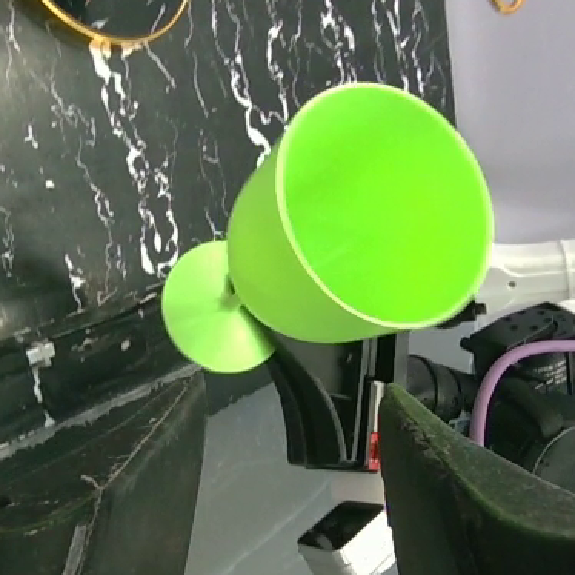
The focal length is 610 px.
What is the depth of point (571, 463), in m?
0.33
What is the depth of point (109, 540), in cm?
7.6
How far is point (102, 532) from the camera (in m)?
0.07
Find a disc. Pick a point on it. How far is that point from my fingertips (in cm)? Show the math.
Where the fingertips would meet: at (289, 389), depth ≈ 14.9 cm
Disc: at (206, 320), depth ≈ 32.7 cm
Forward = object depth - fingertip depth = 32.7 - 14.9 = 17.8 cm
Right of the fingertips ≈ -4.7 cm
Down from the fingertips ≈ -1.5 cm
Total distance = √(forward² + right² + down²) = √(17.8² + (-4.7)² + (-1.5)²) = 18.5 cm
